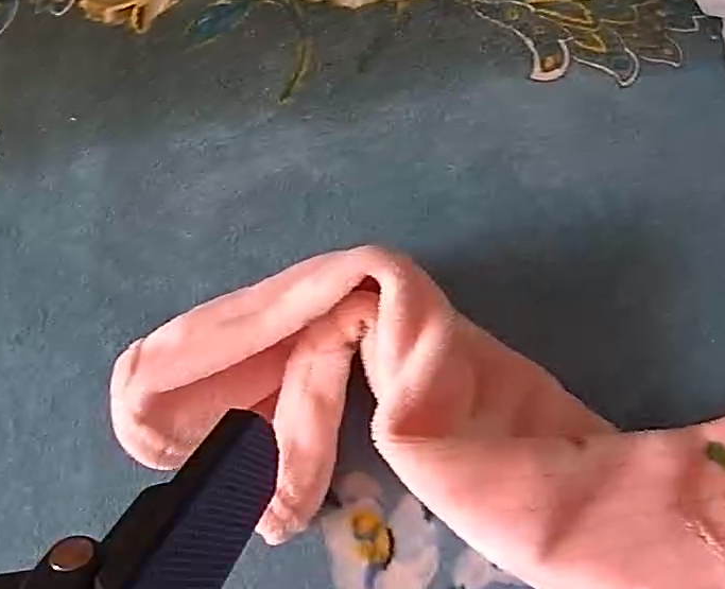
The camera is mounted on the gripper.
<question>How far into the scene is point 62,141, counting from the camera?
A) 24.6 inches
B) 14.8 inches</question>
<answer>B</answer>
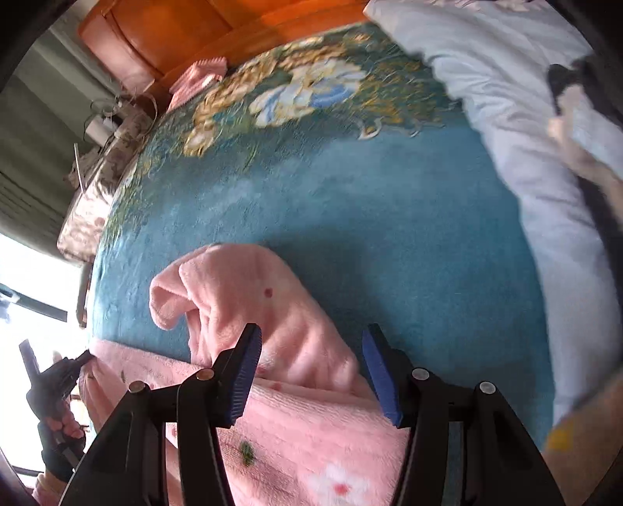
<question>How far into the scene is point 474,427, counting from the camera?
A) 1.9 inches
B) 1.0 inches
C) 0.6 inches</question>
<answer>A</answer>
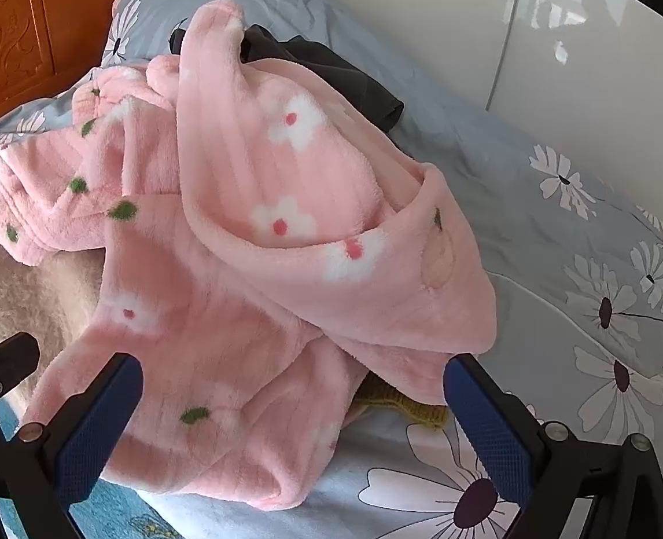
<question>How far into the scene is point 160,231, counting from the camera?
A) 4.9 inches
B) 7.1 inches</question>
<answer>B</answer>
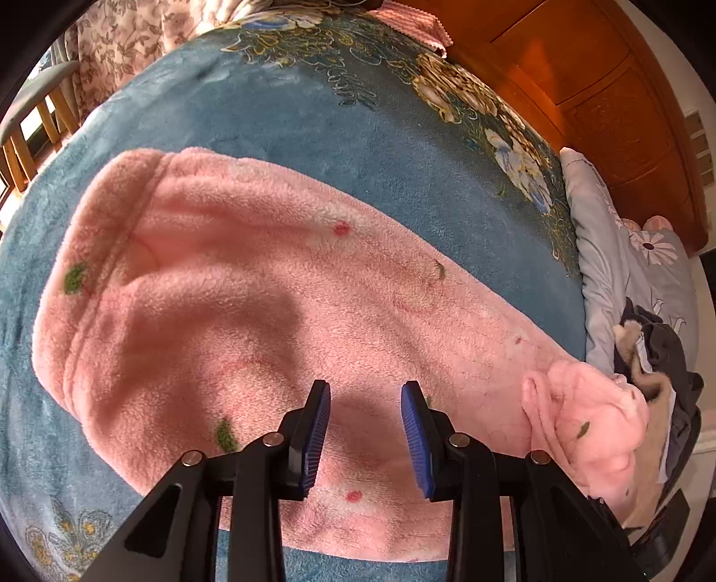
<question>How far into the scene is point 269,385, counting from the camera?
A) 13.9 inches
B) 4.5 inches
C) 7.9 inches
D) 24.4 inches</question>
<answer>B</answer>
